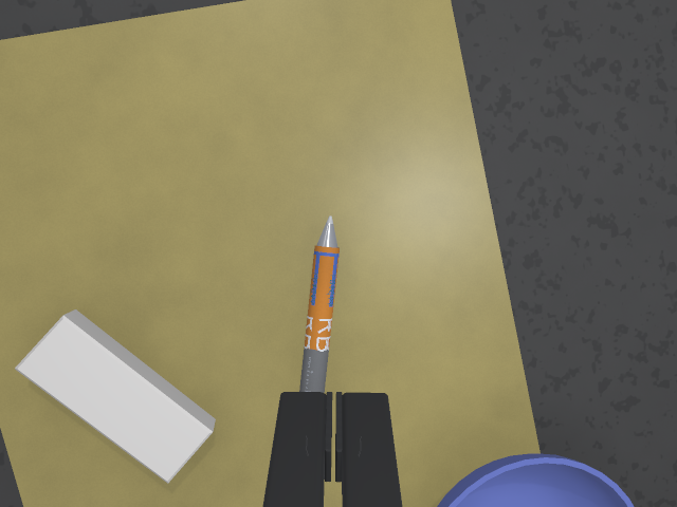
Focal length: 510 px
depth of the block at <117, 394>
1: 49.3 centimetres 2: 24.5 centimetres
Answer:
2
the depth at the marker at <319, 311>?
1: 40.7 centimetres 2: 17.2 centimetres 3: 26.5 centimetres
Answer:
3
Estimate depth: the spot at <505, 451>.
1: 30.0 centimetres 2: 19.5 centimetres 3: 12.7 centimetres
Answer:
1
